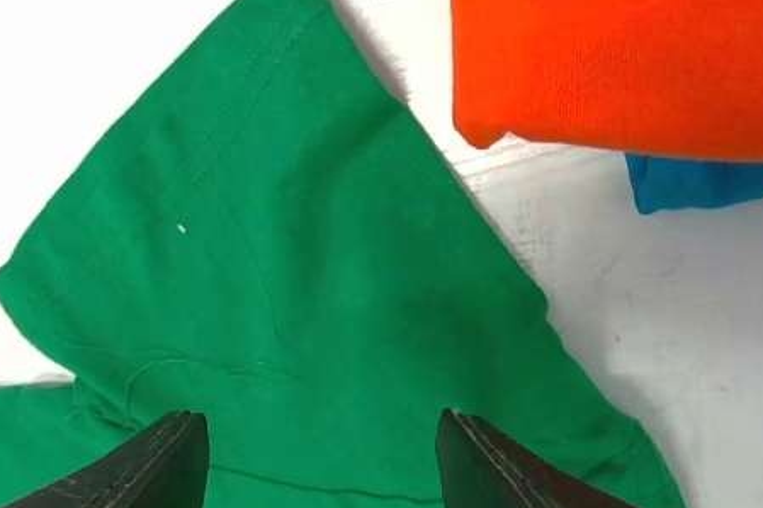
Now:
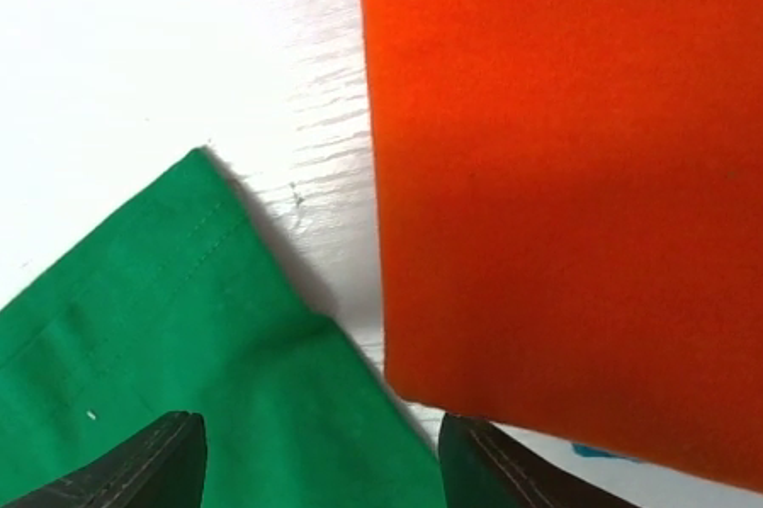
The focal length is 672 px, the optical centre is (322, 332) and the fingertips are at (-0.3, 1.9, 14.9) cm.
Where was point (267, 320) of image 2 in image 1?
[345, 99]
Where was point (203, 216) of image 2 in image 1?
[290, 5]
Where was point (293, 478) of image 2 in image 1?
[364, 274]
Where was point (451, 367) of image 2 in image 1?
[518, 93]
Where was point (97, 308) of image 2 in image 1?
[193, 117]
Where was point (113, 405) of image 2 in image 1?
[201, 217]
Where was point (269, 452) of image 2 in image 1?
[342, 252]
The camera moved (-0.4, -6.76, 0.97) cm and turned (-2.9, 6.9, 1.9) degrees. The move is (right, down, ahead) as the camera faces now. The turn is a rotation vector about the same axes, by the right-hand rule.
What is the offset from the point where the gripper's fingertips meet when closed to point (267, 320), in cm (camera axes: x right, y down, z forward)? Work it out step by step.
Match in image 1: (345, 99)
Lens distortion: small
With the camera's turn undone = (345, 99) rotated by (2.9, -6.9, -1.9) degrees = (255, 60)
Parallax in y = 60 - 320 = -260 px
Pixels from centre = 60 - 332 = -272 px
Depth = (focal length * move down - pixels from centre * move ahead) / parallax = (672 * (-6.76) - (-272) * 0.97) / (-260) = (-4542.72 - (-263.84)) / (-260) = -4278.88 / (-260) = 16.5 cm
Right of the camera = (x - centre x) * depth / focal length = (267 - 322) * 16.5 / 672 = -1.4 cm
Down from the camera = (y - centre y) * depth / focal length = (320 - 332) * 16.5 / 672 = -0.3 cm
From the fingertips = (right, down, depth) - fingertips = (-1.4, -0.3, 16.5) - (-0.3, 1.9, 14.9) = (-1.1, -2.2, 1.6) cm
Would closing now pinch that exact spot? no
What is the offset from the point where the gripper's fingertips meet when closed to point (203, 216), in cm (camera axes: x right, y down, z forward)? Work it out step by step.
Match in image 1: (290, 5)
Lens distortion: small
With the camera's turn undone = (290, 5) rotated by (2.9, -6.9, -1.9) degrees = (194, -41)
Parallax in y = -41 - 216 = -257 px
Pixels from centre = -41 - 332 = -373 px
Depth = (focal length * move down - pixels from centre * move ahead) / parallax = (672 * (-6.76) - (-373) * 0.97) / (-257) = (-4542.72 - (-361.81)) / (-257) = -4180.91 / (-257) = 16.3 cm
Right of the camera = (x - centre x) * depth / focal length = (203 - 322) * 16.3 / 672 = -2.9 cm
Down from the camera = (y - centre y) * depth / focal length = (216 - 332) * 16.3 / 672 = -2.8 cm
From the fingertips = (right, down, depth) - fingertips = (-2.9, -2.8, 16.3) - (-0.3, 1.9, 14.9) = (-2.6, -4.7, 1.4) cm
Would closing now pinch that exact spot? no
